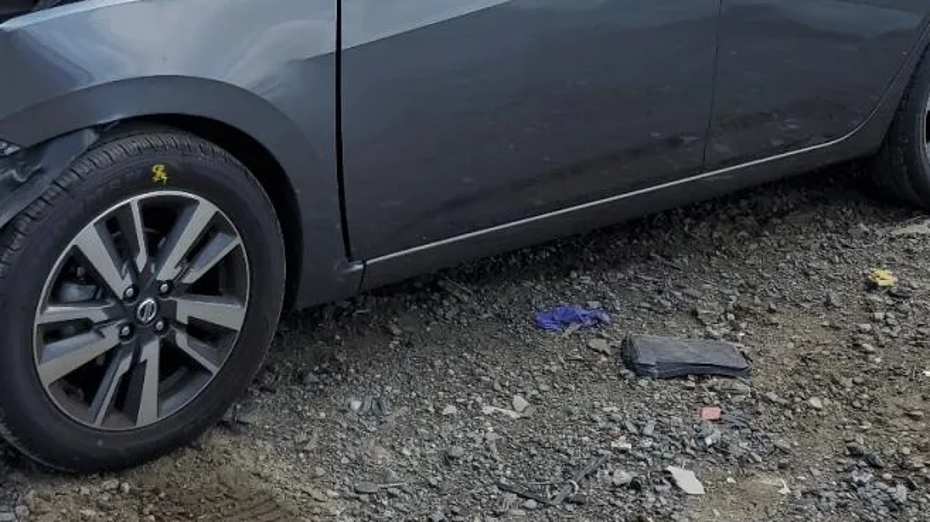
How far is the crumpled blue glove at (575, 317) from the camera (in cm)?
398.8
